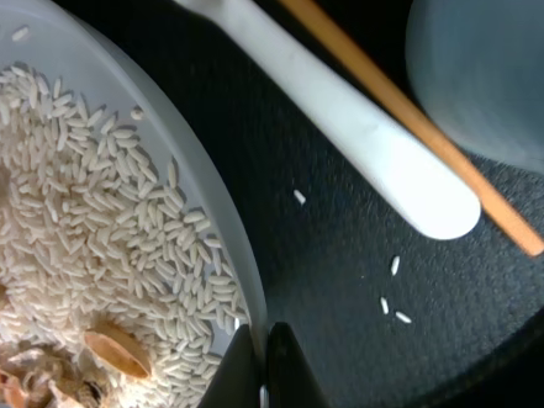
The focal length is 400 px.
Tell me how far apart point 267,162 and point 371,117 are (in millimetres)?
39

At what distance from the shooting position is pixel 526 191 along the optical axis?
130 mm

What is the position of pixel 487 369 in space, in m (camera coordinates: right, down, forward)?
(0.083, 0.064, 0.154)

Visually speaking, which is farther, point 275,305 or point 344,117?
point 275,305

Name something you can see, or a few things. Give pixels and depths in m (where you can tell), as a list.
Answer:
- white fork (366, 154): 0.126 m
- wooden chopstick (403, 118): 0.123 m
- white plate (159, 120)

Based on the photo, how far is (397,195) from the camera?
12.8cm

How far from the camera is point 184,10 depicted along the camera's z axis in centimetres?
12.8

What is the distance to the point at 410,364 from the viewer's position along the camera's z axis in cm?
15.8

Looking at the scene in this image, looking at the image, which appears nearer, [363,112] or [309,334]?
[363,112]

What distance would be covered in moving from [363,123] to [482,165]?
1.67 inches

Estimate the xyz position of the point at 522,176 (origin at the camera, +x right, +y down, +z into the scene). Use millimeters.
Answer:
(81, -9, 129)

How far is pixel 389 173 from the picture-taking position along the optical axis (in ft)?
0.41

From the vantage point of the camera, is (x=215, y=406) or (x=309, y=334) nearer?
(x=215, y=406)

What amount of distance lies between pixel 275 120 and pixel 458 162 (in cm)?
5.9

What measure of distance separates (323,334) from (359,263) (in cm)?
3.4

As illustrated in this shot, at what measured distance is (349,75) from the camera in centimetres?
12.2

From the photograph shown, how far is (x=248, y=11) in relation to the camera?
120mm

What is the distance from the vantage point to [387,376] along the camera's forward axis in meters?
0.16
